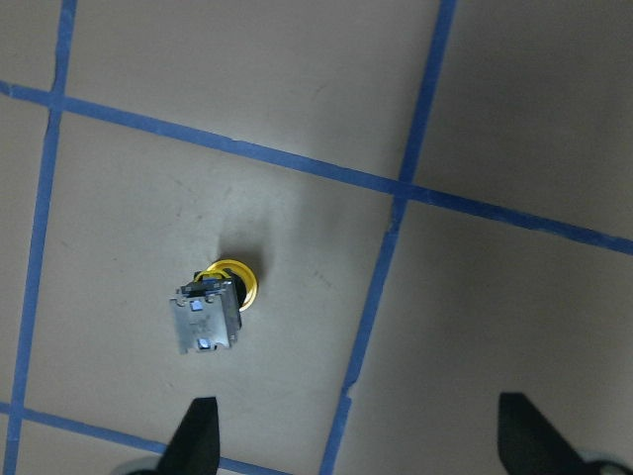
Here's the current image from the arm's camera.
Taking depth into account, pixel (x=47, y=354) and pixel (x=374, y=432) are 25.6 cm apart.
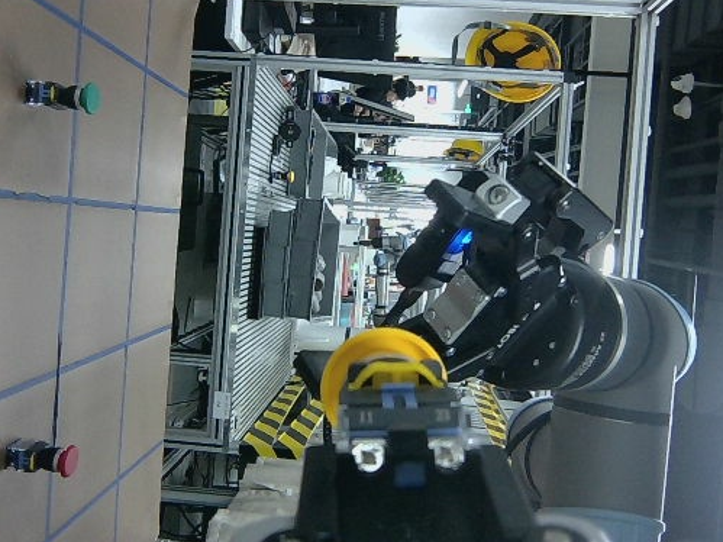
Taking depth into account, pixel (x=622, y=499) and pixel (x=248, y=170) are 173.9 cm apart.
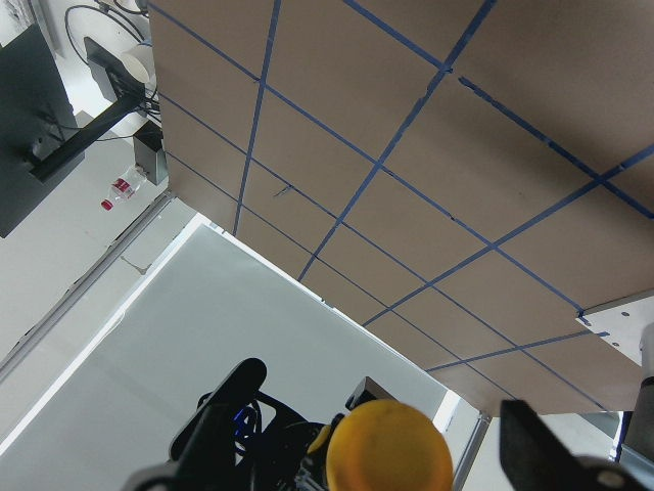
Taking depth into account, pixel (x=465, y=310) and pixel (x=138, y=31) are 91.0 cm apart.
